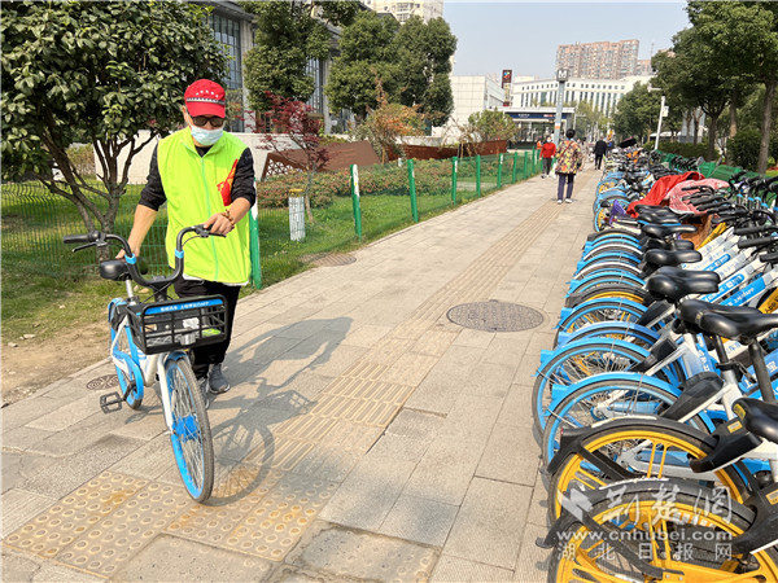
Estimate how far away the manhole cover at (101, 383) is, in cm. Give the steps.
Edge pixels: (86, 387), (117, 379)
True span ≈ 25.1 cm
Span in pixels = √((117 - 86)² + (387 - 379)²) = 32 px
Focal length ≈ 550 px
Depth = focal length × true span / span in pixels = 550 × 25.1 / 32 = 431.4 cm
